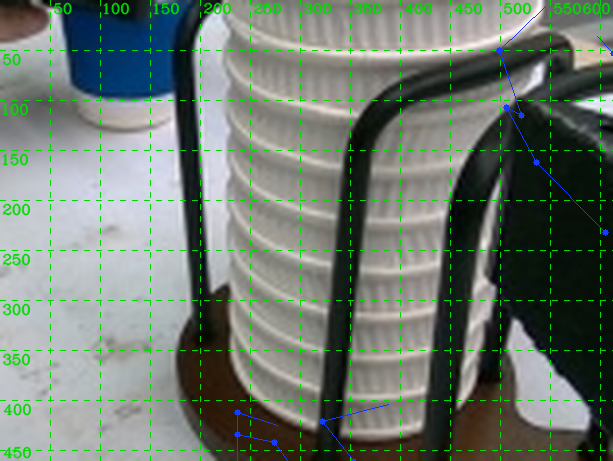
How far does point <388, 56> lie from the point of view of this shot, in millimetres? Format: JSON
{"value_mm": 192}

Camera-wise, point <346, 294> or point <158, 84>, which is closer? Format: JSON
{"value": "point <346, 294>"}

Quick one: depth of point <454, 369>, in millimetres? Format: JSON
{"value_mm": 187}

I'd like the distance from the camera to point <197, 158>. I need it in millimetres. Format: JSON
{"value_mm": 253}

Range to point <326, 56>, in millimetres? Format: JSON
{"value_mm": 192}

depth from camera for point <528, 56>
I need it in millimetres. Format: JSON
{"value_mm": 204}

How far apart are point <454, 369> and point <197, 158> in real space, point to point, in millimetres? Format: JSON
{"value_mm": 104}

